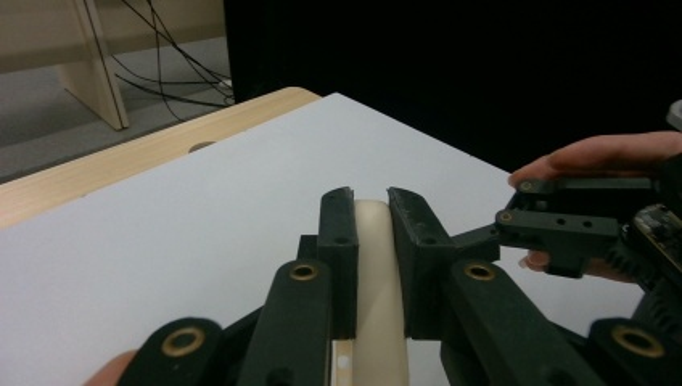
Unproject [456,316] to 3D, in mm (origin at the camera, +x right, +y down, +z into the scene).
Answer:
(24, 25, 72)

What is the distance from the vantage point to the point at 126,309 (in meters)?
0.261

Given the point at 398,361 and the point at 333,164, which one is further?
the point at 333,164

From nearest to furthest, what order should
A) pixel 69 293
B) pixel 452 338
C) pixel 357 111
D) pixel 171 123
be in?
pixel 452 338
pixel 69 293
pixel 357 111
pixel 171 123

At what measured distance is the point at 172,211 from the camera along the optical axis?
343 millimetres

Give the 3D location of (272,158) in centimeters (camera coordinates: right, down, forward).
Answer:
(-8.3, -4.3, 43.1)

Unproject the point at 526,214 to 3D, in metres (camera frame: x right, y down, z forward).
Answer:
(0.090, 0.010, 0.167)

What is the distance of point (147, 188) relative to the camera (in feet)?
1.187

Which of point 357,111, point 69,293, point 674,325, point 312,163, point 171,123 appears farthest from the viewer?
point 171,123

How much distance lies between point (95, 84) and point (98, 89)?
0.070 feet

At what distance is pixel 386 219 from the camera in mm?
106

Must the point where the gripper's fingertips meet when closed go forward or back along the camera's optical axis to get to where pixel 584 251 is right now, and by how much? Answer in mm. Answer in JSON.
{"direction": "forward", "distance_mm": 42}

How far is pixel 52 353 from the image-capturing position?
0.232 meters

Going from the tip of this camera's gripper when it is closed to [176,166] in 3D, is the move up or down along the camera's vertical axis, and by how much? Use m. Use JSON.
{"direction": "up", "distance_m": 0.038}

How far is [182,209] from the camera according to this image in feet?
1.136

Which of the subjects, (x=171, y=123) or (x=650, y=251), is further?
(x=171, y=123)

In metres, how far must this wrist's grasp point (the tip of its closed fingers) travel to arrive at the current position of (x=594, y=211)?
0.119

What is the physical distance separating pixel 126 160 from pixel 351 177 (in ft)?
0.906

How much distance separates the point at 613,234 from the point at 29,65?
1.696m

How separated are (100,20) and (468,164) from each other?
1.490 meters

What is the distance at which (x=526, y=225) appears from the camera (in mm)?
161

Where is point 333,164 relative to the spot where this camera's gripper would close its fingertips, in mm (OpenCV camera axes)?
(-18, -43, 324)

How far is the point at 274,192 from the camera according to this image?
385mm

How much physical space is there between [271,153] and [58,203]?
0.746 ft

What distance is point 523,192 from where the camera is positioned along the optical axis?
6.91 inches

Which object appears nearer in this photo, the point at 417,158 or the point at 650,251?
the point at 650,251

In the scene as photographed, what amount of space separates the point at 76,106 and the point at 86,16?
0.588m
